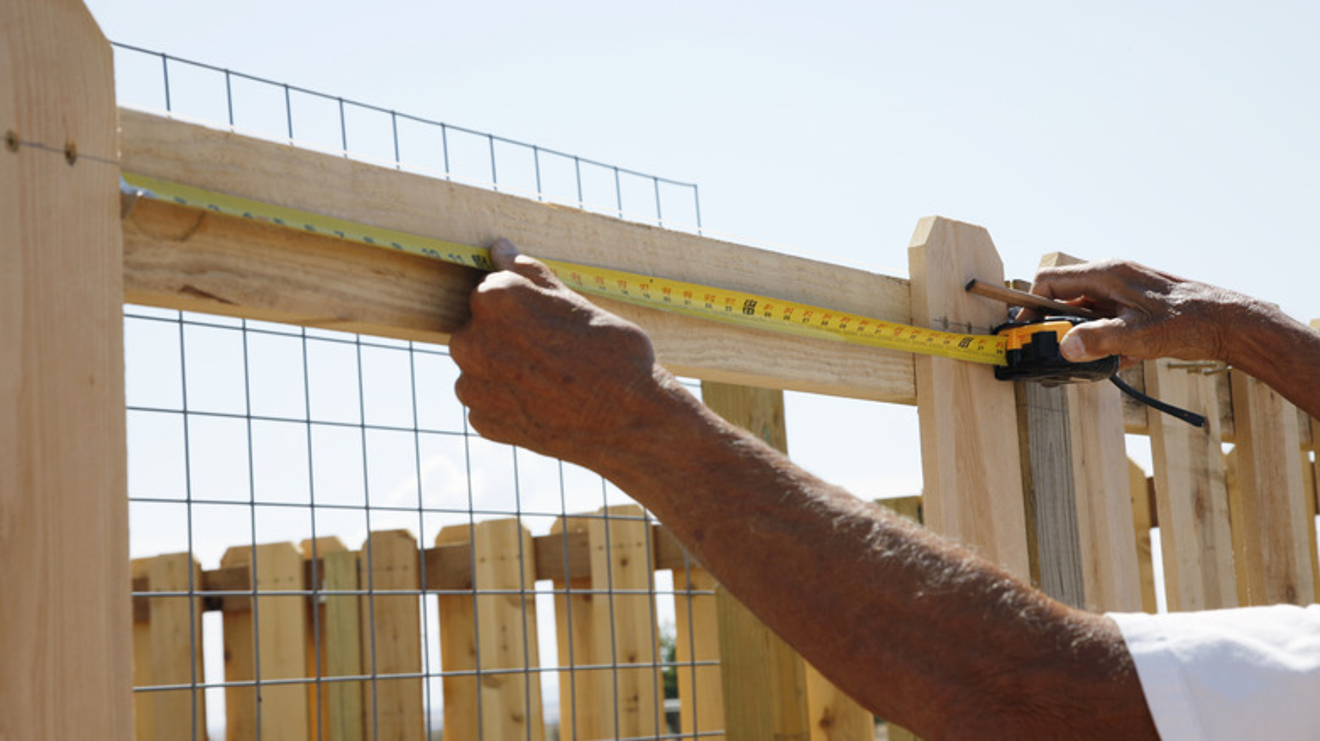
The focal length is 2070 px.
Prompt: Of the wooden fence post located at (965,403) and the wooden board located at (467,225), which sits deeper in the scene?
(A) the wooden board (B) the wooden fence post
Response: B

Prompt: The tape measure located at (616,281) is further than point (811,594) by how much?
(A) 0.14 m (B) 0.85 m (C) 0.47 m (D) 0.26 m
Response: D

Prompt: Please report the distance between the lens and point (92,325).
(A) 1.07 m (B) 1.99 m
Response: A

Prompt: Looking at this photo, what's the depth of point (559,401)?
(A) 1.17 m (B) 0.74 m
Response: A

